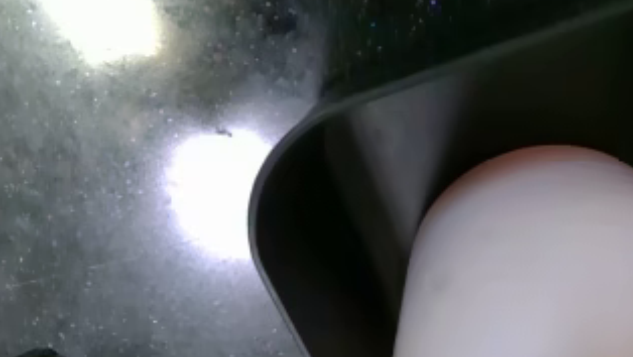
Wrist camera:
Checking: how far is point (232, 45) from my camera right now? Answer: The camera is 0.133 meters from point (232, 45).
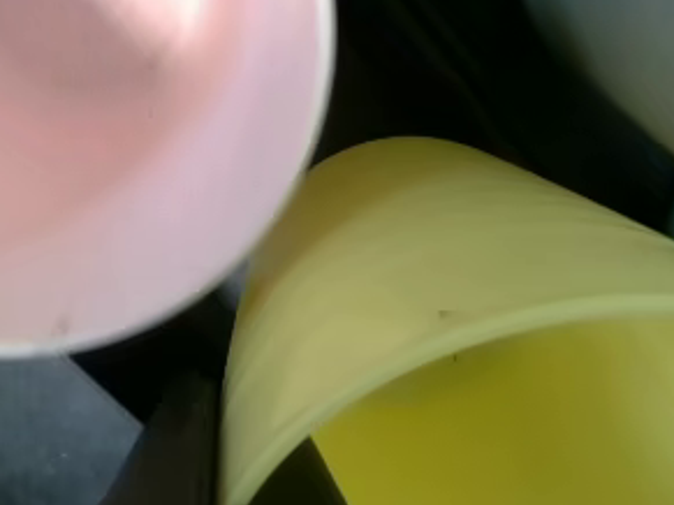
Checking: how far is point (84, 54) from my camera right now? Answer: The camera is 0.139 meters from point (84, 54).
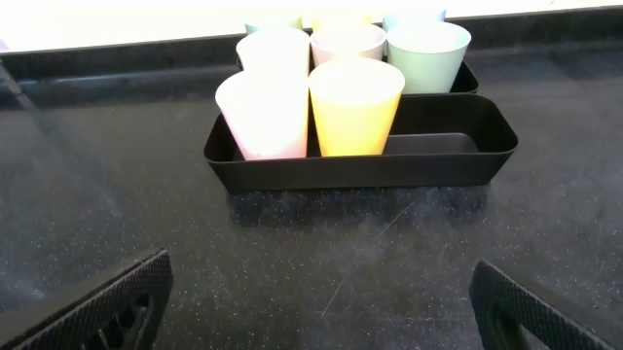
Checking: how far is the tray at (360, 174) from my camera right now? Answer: The camera is 0.269 meters from the tray at (360, 174).
